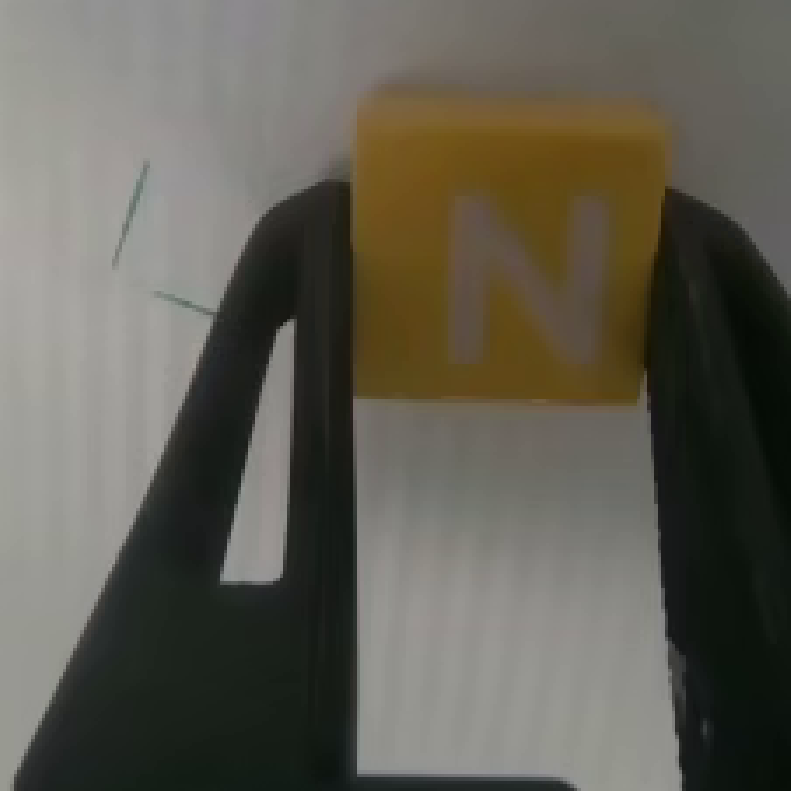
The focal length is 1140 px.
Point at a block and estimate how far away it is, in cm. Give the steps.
Location: (502, 190)
Opposite edges: (356, 245), (653, 252)
Apparent size = √((653 − 356)² + (252 − 245)²) = 297 px
True size ≈ 3.0 cm
Depth = focal length × true size / apparent size = 1140 × 3.0 / 297 = 11.5 cm
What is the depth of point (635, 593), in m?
0.139
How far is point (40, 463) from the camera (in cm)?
13.7
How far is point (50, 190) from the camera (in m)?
0.126
